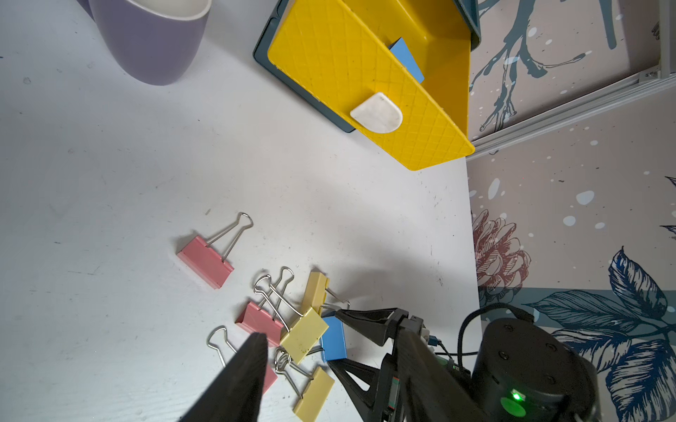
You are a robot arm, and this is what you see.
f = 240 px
Relative to the camera, the spot at pixel (455,30) sits at a depth of 10.8 in.
The range from the camera to the spot at pixel (528,65) is 23.0 in.
In this image, the depth of the spot at pixel (224,200) is roughly 10.9 in.
The 3D distance between the spot at pixel (293,49) and the spot at pixel (528,65) comes to 27.5 in.
